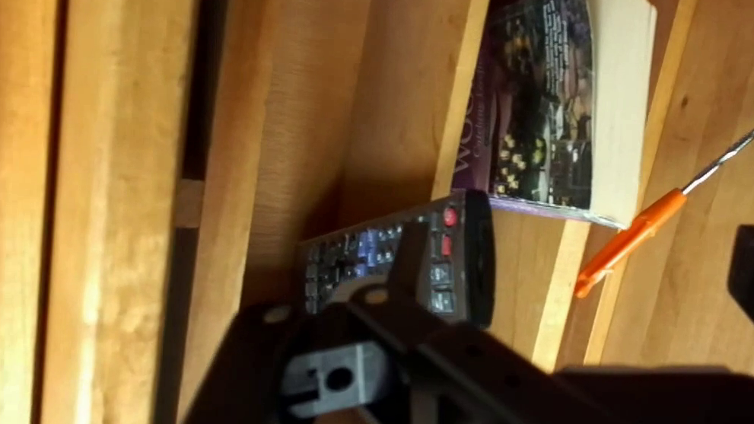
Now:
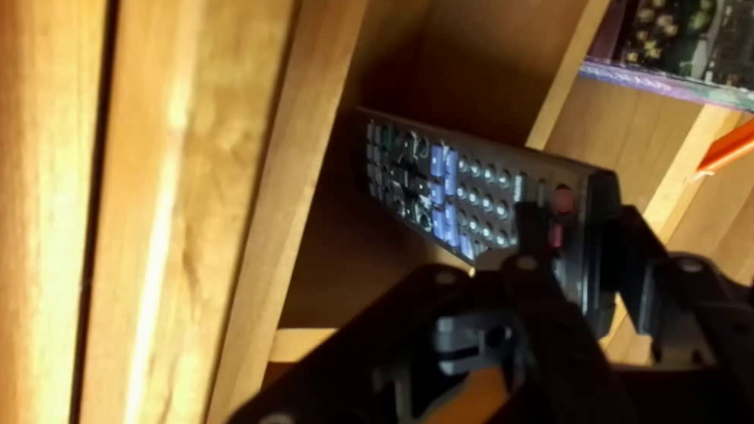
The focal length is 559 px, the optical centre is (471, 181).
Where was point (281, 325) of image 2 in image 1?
out of view
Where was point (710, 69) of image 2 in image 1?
[550, 194]
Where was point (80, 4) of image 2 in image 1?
[22, 240]
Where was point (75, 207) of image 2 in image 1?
[21, 394]
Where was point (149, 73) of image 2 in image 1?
[71, 283]
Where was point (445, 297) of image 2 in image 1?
on the gripper
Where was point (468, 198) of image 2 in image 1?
hidden
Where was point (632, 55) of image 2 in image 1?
[501, 188]
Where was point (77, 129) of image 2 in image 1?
[21, 331]
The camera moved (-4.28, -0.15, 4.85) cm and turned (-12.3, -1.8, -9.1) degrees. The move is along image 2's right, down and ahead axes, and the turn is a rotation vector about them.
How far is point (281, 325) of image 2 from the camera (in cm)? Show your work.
Same point in image 1: out of view, so can't triangulate
Estimated depth ≈ 22.8 cm
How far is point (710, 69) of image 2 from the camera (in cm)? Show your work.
Same point in image 1: (550, 194)
Lens distortion: small
Without the rotation = (550, 194) rotated by (12.3, 1.8, 9.1) degrees = (576, 87)
Parallax in x = 576 - 710 = -134 px
Pixels from centre = 576 - 471 = 105 px
Depth = (focal length * move right - pixels from centre * move ahead) / parallax = (559 * (-4.28) - 105 * 4.85) / (-134) = (-2392.52 - 509.25) / (-134) = -2901.77 / (-134) = 21.7 cm
